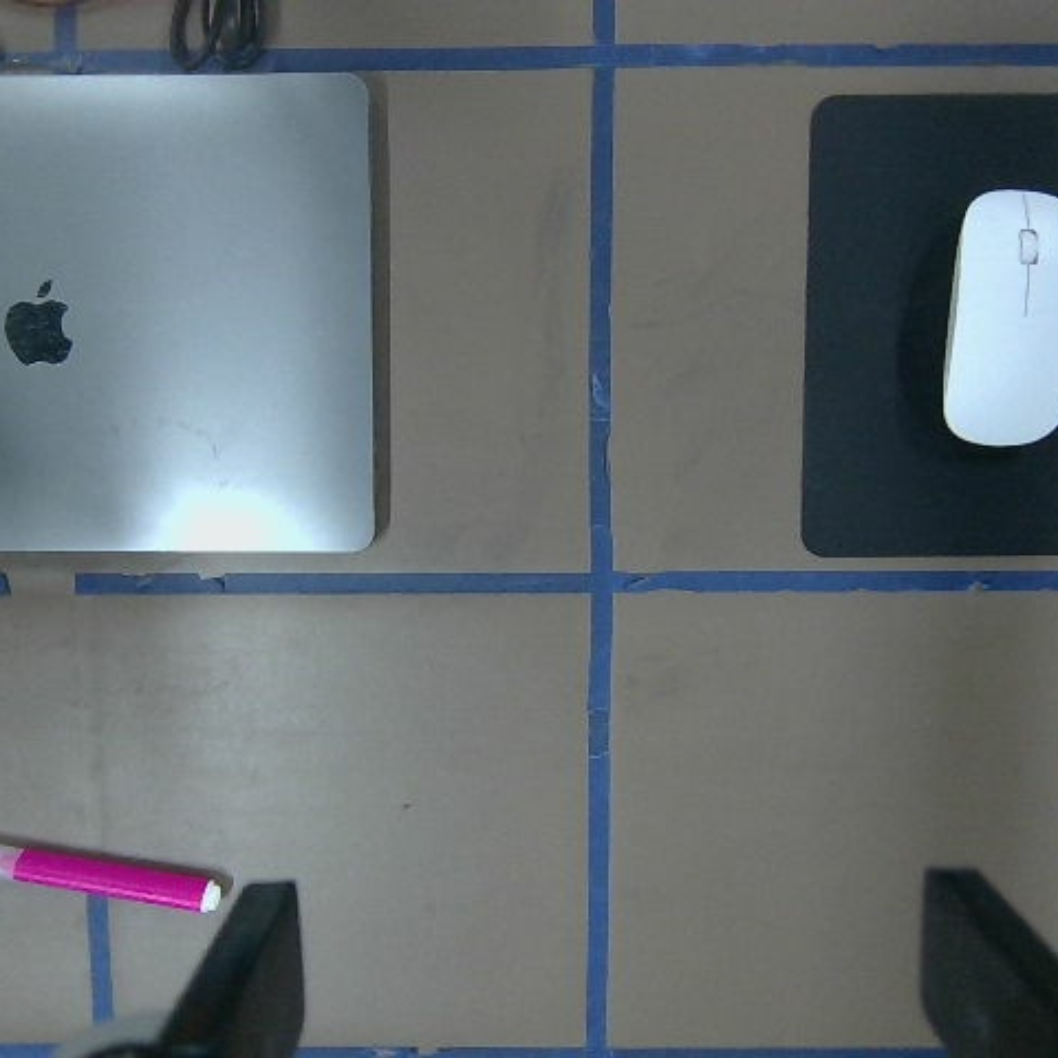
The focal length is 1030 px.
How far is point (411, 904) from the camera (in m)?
0.498
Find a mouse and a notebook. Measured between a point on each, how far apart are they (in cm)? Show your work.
Mouse: pixel (1017, 329), depth ≈ 43.9 cm
Notebook: pixel (95, 285), depth ≈ 45.9 cm
Difference across the image ≈ 40.4 cm
Depth difference = 45.9 - 43.9 = 2.0 cm
Total distance = √(difference across the image² + depth difference²) = √(40.4² + 2.0²) = 40.4 cm
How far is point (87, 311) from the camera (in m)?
0.461
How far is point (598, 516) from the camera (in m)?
0.475
